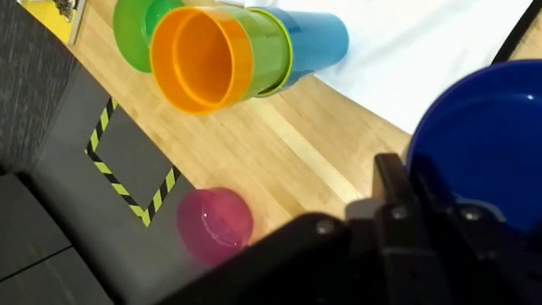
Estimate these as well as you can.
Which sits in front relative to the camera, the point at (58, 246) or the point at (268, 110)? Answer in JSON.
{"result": "point at (268, 110)"}

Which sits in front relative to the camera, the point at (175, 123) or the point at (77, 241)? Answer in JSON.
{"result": "point at (175, 123)"}

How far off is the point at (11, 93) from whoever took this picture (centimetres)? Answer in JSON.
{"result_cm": 269}

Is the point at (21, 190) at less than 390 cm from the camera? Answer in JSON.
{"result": true}

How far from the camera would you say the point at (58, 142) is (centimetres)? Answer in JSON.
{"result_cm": 258}

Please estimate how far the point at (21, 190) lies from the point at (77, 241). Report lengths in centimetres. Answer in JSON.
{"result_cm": 37}

